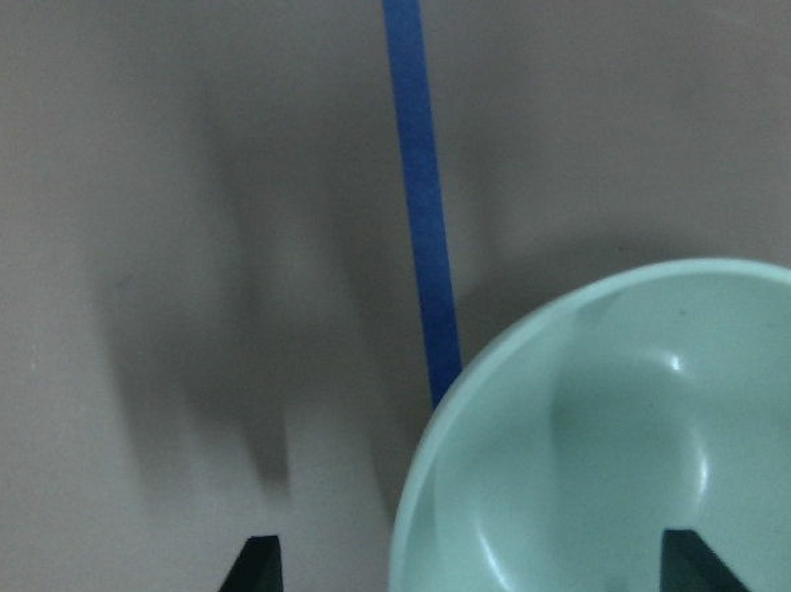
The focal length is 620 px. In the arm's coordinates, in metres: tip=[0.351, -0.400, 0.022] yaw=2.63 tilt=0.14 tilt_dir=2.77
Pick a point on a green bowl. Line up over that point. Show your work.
Green bowl: at (671, 395)
Where the gripper would land: (457, 525)
Error right in the image ≈ 0.064 m
Error up in the image ≈ 0.033 m
Image right, in the arm's axes = (cos(yaw), sin(yaw)) = (cos(2.63), sin(2.63)) = (-0.872, 0.490)
Image up, in the arm's axes = (-sin(yaw), cos(yaw)) = (-0.490, -0.872)
Move = error right · image right + error up · image up = 0.064 · (-0.872, 0.490) + 0.033 · (-0.490, -0.872) = (-0.072, 0.003) m
Goal = tip + move = (0.351, -0.400) + (-0.072, 0.003) = (0.279, -0.397) m
Distance to move = √((-0.072)² + 0.003²) = 0.072 m
Lined up already (within 0.02 m)? 0.072 ≥ 0.02, so no
